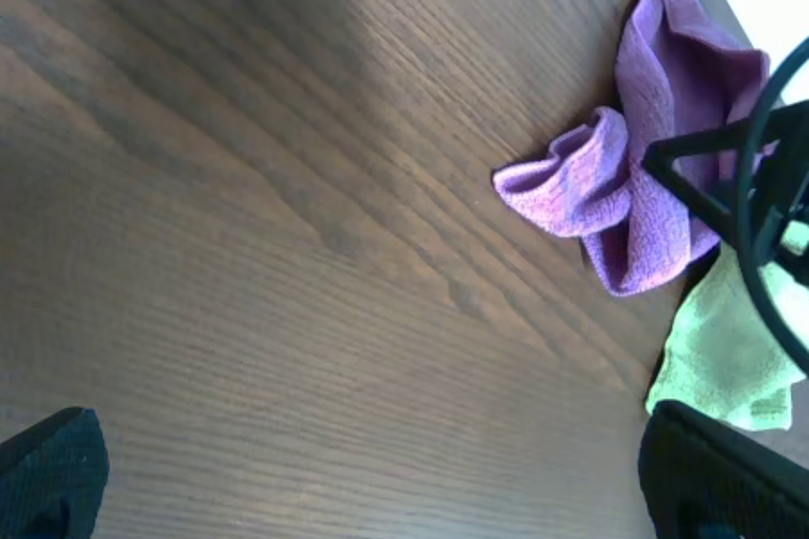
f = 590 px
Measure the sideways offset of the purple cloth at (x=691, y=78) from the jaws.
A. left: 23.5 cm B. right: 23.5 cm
B. right: 23.5 cm
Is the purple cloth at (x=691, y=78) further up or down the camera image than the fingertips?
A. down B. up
B. up
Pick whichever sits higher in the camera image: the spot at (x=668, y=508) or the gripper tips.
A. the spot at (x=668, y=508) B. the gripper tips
B. the gripper tips
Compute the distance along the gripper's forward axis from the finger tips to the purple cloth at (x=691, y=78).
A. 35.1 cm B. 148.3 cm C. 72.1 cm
A. 35.1 cm
